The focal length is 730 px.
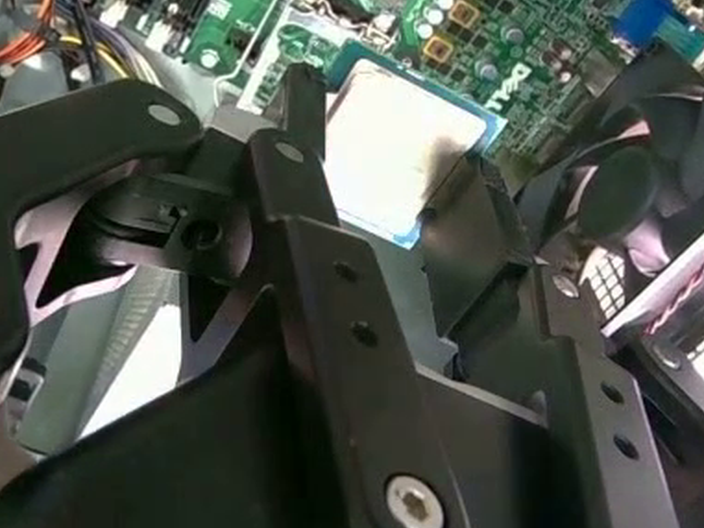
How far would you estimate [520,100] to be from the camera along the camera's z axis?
335 mm

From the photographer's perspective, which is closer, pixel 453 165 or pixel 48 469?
pixel 48 469

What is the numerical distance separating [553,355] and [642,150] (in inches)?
6.64

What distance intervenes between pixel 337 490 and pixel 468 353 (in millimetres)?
66

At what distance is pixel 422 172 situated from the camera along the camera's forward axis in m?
0.157

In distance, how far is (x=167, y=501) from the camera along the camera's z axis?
0.063 metres

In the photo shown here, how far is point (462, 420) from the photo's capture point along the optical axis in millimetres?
88

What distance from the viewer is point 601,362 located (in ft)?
0.333

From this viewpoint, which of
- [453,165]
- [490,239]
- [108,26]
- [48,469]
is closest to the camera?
[48,469]

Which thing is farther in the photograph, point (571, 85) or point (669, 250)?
point (571, 85)

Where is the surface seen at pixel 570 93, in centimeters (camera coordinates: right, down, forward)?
(10.0, -7.9, 33.3)

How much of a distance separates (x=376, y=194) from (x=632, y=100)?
0.157 meters

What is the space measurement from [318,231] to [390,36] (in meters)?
0.238

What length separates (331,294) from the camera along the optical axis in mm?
84

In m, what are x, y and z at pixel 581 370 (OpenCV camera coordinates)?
(0.030, 0.014, 0.097)

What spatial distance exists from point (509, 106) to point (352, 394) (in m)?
0.287

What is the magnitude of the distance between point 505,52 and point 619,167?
0.305 feet

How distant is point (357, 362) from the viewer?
77mm

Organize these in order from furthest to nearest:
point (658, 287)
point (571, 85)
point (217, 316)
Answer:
point (571, 85) > point (658, 287) > point (217, 316)

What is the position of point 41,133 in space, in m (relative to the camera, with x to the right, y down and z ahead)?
(-0.039, -0.016, 0.088)

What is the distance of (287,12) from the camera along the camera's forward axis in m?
0.302

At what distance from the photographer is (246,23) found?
1.011 feet
